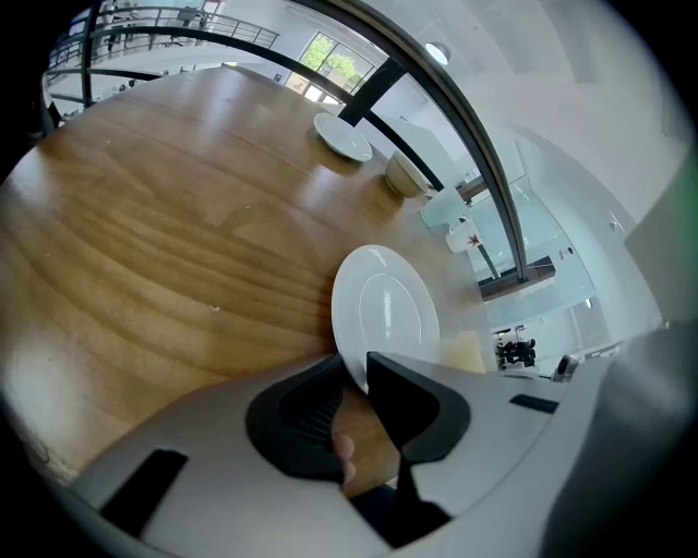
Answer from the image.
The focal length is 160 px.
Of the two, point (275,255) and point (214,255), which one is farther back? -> point (275,255)
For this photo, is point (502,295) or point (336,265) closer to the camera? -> point (336,265)
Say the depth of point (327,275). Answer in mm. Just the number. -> 131
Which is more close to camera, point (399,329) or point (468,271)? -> point (399,329)
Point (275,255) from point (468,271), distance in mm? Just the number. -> 599
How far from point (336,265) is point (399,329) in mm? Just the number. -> 89
